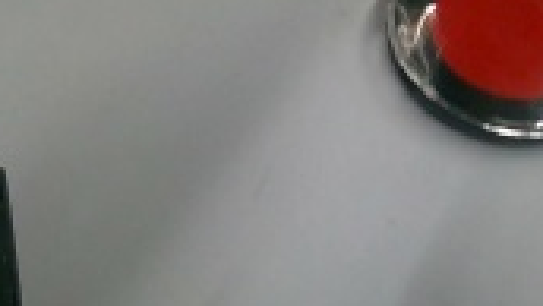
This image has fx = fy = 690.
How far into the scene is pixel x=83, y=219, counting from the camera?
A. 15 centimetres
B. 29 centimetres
A. 15 centimetres
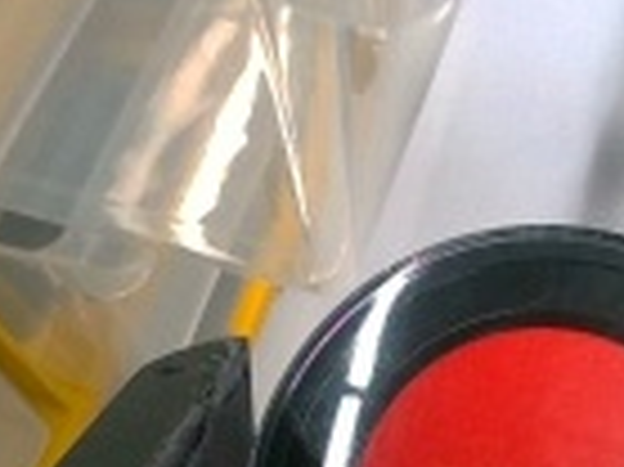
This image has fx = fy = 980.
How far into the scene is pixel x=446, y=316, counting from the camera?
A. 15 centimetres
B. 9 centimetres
B. 9 centimetres
